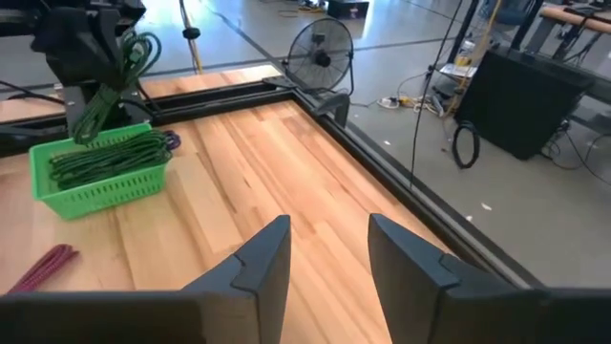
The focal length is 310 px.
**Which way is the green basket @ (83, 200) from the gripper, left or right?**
left

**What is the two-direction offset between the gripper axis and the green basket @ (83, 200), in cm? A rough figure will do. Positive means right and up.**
[-29, -11]

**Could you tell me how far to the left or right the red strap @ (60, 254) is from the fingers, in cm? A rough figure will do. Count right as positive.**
-29

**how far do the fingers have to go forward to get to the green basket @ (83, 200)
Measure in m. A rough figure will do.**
0.25

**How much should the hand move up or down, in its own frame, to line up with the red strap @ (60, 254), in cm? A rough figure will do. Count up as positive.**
-16

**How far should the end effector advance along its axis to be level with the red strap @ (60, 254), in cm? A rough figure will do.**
20

